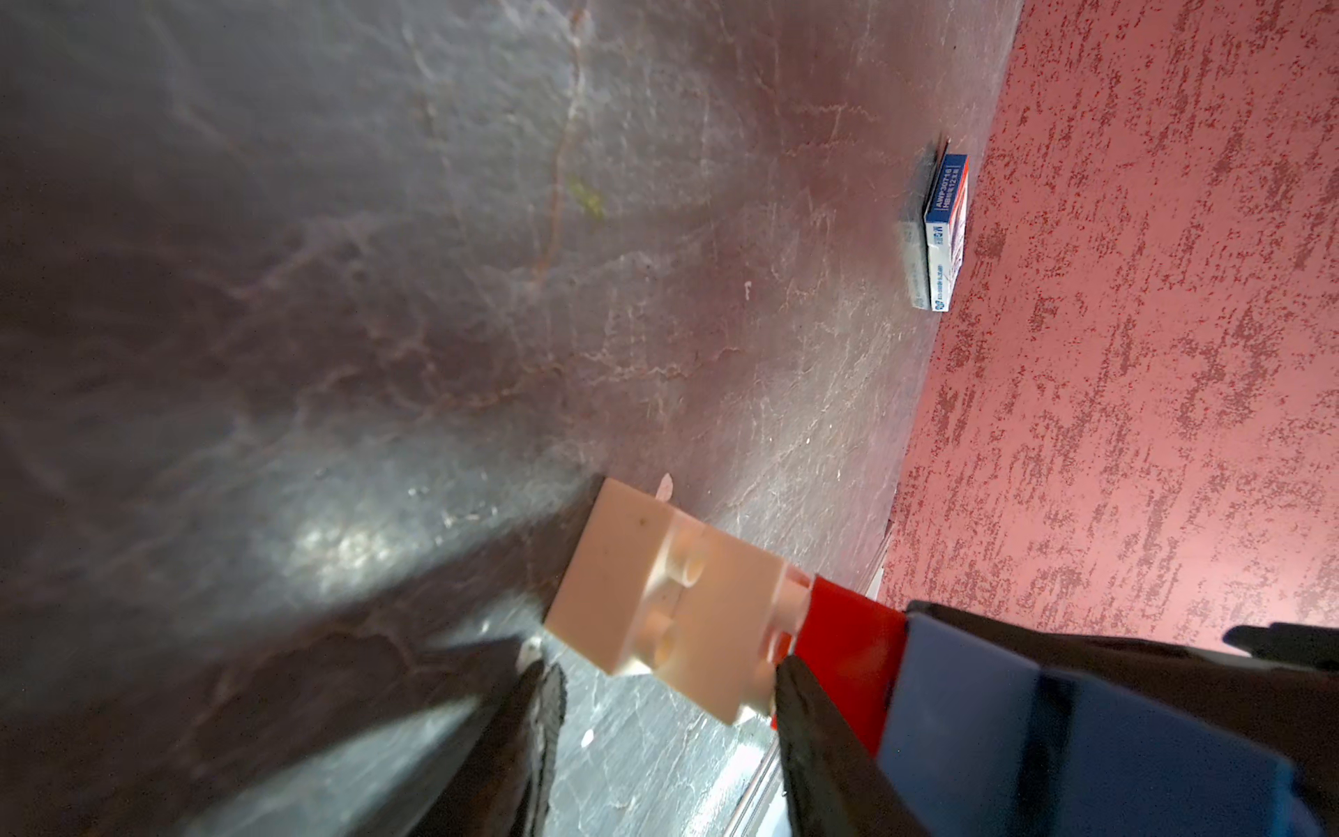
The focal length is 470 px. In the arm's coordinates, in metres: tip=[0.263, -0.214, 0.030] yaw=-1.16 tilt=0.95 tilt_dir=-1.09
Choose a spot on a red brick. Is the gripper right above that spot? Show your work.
Red brick: at (849, 653)
Spot straight below the gripper: (665, 683)
Offset right in the image ≈ 0.021 m
Offset up in the image ≈ 0.007 m
Image right, in the arm's axes = (cos(yaw), sin(yaw)) = (cos(-1.16), sin(-1.16)) = (0.399, -0.917)
Image up, in the arm's axes = (-sin(yaw), cos(yaw)) = (0.917, 0.399)
Move = offset right × image right + offset up × image up = 0.021 × (0.399, -0.917) + 0.007 × (0.917, 0.399) = (0.015, -0.016) m
New position = tip + move = (0.263, -0.214) + (0.015, -0.016) = (0.278, -0.230) m
Length of the move = √(0.015² + (-0.016)²) = 0.022 m
Lined up (within 0.02 m)? 0.022 ≥ 0.02, so no
